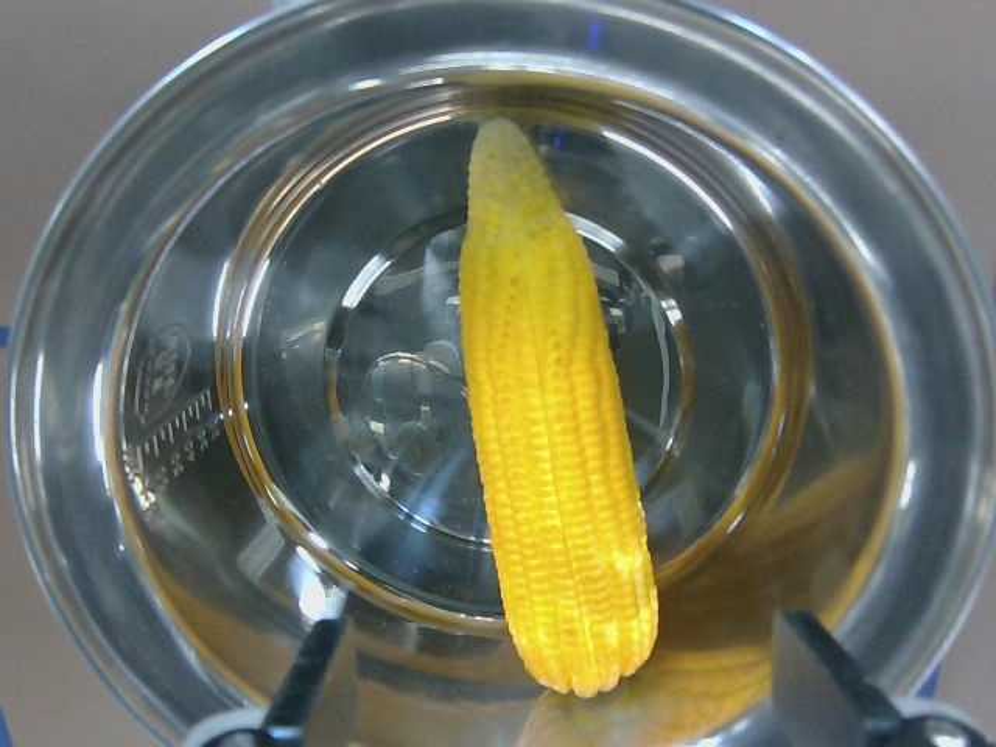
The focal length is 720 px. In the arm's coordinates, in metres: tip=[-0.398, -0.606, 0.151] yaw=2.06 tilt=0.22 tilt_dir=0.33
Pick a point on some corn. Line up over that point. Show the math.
Corn: pixel (554, 455)
Going straight down, the gripper lands at: (551, 519)
Offset right in the image ~ 0.001 m
Offset up in the image ~ 0.020 m
Image right, in the arm's axes = (cos(yaw), sin(yaw)) = (cos(2.06), sin(2.06)) = (-0.470, 0.883)
Image up, in the arm's axes = (-sin(yaw), cos(yaw)) = (-0.883, -0.470)
Move = offset right * image right + offset up * image up = 0.001 * (-0.470, 0.883) + 0.020 * (-0.883, -0.470) = (-0.018, -0.009) m
New position = tip + move = (-0.398, -0.606) + (-0.018, -0.009) = (-0.416, -0.615) m
Distance to move = sqrt((-0.018)**2 + (-0.009)**2) = 0.02012 m
Lined up to begin with (within 0.02 m)? 0.02012 >= 0.02, so no
